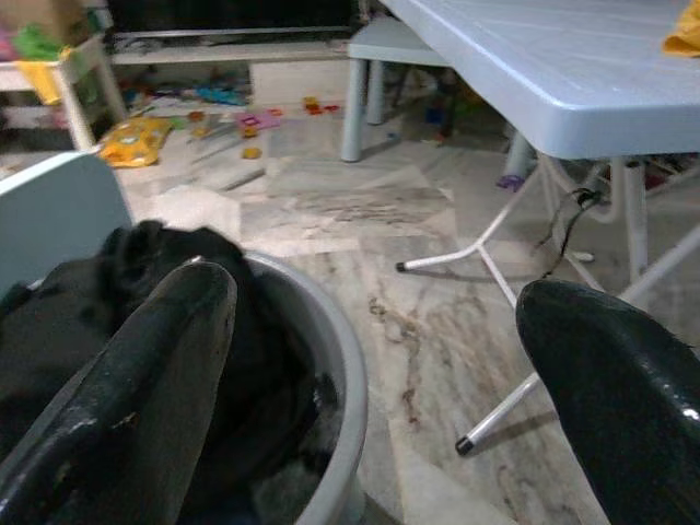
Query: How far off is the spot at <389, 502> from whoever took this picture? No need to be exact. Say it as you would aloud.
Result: Eight hundred thirteen millimetres
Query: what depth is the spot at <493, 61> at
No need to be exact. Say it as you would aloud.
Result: Four hundred forty-seven millimetres
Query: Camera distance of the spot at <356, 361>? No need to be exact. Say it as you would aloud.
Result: Three hundred sixteen millimetres
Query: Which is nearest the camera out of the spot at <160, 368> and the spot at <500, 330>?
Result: The spot at <160, 368>
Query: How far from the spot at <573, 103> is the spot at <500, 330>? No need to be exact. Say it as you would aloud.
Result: Eight hundred fifty-seven millimetres
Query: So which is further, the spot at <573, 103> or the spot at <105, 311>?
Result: The spot at <573, 103>
